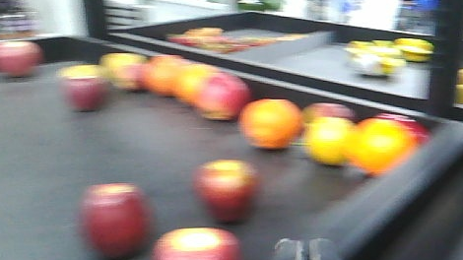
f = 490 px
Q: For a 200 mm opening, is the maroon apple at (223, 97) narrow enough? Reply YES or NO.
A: YES
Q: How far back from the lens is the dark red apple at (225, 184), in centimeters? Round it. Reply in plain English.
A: The dark red apple at (225, 184) has a depth from the camera of 62 cm.
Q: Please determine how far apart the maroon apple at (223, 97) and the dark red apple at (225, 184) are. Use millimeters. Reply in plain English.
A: Measured in 3D, the distance from the maroon apple at (223, 97) to the dark red apple at (225, 184) is 411 mm.
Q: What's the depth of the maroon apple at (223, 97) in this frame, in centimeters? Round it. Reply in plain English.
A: The distance from the camera to the maroon apple at (223, 97) is 99 cm.
